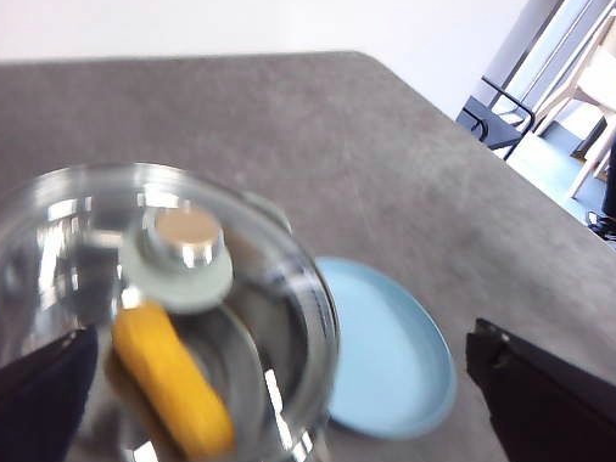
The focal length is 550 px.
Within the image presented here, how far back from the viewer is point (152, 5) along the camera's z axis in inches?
31.20

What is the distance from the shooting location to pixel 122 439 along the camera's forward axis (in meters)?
0.382

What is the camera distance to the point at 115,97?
2.399 ft

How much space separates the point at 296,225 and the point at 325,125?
0.270 m

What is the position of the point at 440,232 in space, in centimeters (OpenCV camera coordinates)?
(18.4, 0.3, 78.2)

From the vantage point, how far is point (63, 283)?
395 mm

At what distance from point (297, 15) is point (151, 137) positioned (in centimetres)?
43.9

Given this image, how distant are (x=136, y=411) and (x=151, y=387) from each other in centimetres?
4.8

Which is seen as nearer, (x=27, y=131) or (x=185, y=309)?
(x=185, y=309)

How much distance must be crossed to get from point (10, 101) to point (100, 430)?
0.447m

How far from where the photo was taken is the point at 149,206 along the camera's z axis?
0.417 m

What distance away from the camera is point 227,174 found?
2.298 ft

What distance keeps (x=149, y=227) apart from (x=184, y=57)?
640 mm

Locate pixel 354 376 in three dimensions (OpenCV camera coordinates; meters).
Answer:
(0.045, 0.140, 0.533)

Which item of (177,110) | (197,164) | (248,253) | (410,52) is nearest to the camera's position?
(248,253)

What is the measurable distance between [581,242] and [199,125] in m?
0.627

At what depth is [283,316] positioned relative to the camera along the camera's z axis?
16.99 inches

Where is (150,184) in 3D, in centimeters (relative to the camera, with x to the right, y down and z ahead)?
(-12.2, -3.6, 42.2)

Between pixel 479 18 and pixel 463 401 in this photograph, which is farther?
pixel 479 18

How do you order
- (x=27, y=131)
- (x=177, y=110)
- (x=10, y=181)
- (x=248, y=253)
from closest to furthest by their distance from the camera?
(x=248, y=253) → (x=10, y=181) → (x=27, y=131) → (x=177, y=110)

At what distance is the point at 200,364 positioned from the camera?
1.481ft

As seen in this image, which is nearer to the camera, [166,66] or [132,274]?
[132,274]

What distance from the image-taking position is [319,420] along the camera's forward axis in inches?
13.87
